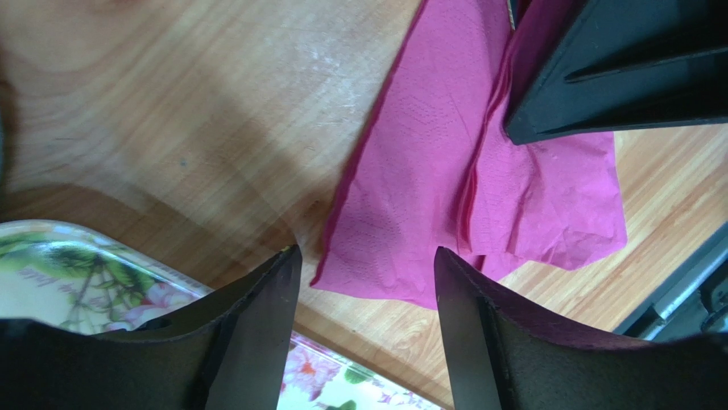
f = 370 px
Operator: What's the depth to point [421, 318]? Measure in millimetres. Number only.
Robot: 202
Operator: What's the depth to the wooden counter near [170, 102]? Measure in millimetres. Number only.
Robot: 116
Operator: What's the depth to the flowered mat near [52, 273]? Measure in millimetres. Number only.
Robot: 117
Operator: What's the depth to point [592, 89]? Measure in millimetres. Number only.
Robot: 136
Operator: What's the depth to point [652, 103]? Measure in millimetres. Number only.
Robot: 132
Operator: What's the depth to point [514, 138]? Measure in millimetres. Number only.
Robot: 166
